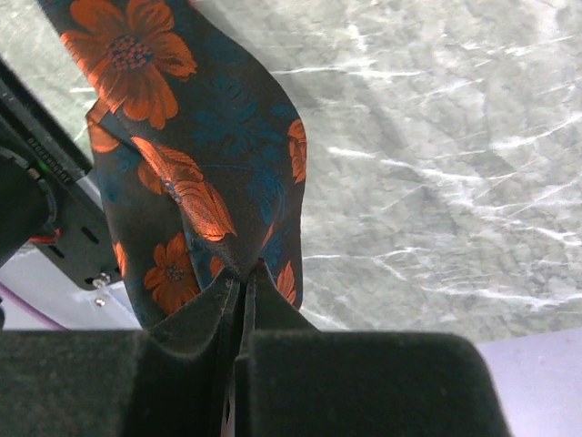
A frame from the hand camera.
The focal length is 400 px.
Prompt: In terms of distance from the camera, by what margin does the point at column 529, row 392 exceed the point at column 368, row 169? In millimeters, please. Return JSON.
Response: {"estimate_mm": 89}

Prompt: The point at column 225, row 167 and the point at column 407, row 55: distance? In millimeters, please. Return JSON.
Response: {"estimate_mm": 109}

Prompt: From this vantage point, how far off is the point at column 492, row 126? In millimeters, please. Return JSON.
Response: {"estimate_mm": 201}

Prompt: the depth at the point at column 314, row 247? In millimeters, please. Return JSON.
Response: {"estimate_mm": 264}

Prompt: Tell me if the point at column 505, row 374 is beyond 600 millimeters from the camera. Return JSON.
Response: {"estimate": false}

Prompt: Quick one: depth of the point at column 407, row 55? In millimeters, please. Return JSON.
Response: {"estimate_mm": 186}

